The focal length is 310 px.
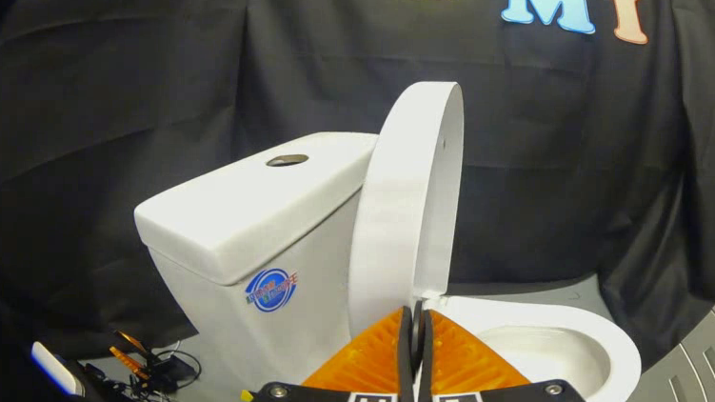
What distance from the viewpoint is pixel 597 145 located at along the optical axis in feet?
2.905

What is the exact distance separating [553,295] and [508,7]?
1.287 m

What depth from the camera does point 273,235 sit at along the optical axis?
21.4cm

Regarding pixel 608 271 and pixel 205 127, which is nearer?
pixel 205 127

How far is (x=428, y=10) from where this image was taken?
87.3 cm

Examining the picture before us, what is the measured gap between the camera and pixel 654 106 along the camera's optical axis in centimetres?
75.3

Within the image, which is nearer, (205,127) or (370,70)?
(205,127)

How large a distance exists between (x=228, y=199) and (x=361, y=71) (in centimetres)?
89.9

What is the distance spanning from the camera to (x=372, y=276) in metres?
0.136

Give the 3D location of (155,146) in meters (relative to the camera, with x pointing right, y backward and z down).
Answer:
(-0.571, -0.719, -0.154)

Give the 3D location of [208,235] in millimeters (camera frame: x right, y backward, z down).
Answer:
(-93, -178, 25)

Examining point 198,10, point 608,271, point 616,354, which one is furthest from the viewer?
point 608,271

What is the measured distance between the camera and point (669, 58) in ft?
2.042

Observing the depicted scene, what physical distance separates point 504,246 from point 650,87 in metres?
0.988

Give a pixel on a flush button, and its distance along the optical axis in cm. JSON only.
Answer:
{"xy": [287, 160], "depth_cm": 33.0}

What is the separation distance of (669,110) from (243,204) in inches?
55.53

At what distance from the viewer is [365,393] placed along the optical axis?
0.075 metres

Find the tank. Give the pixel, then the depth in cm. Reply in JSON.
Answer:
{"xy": [251, 215], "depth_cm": 20.2}

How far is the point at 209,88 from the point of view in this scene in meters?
0.838
